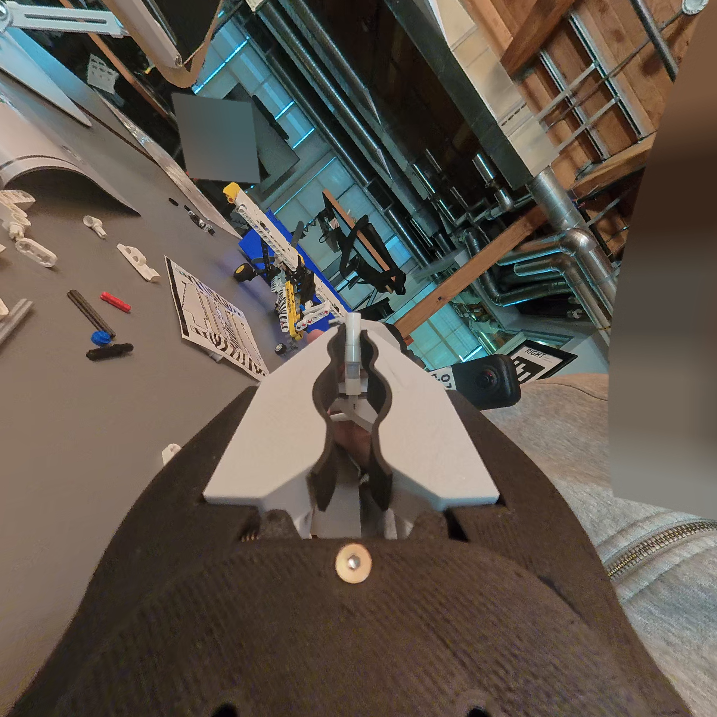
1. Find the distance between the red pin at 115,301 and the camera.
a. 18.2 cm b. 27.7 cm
a.
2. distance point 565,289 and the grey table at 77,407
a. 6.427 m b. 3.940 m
b.
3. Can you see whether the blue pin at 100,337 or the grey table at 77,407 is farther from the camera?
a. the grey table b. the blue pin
b.
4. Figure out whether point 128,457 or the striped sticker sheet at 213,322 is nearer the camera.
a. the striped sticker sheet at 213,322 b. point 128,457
b.
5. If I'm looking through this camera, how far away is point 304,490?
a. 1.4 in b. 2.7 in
b.
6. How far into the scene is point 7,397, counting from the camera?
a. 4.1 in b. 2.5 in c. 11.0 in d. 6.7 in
a.
